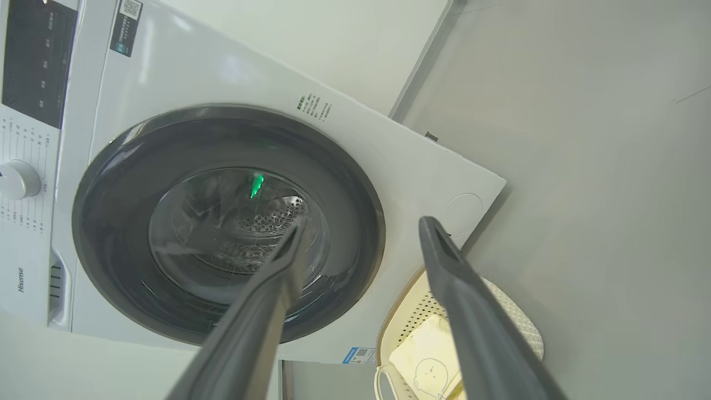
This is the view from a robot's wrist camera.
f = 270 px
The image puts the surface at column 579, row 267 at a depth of 41.5 centimeters.
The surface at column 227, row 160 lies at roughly 38.3 centimeters from the camera.
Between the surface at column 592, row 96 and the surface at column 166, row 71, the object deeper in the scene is the surface at column 592, row 96.
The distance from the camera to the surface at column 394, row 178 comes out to 47.9 centimeters.
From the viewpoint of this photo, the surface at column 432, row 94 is 97.6 centimeters away.
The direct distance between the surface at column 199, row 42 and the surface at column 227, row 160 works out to 14.8 centimeters.
